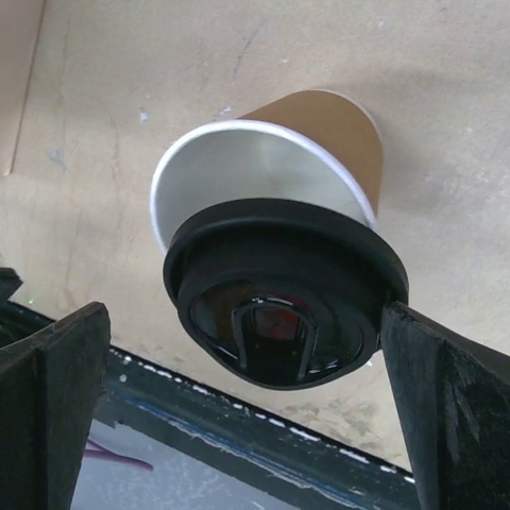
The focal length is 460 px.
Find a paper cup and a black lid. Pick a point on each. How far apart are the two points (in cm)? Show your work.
Paper cup: at (289, 135), depth ≈ 14.1 cm
Black lid: at (283, 276), depth ≈ 13.5 cm
Difference across the image ≈ 4.3 cm
Depth difference = 14.1 - 13.5 = 0.6 cm
Straight-line distance = √(difference across the image² + depth difference²) = √(4.3² + 0.6²) = 4.3 cm
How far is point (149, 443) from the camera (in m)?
0.486
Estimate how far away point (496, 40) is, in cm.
18.2
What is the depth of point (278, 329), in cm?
15.3
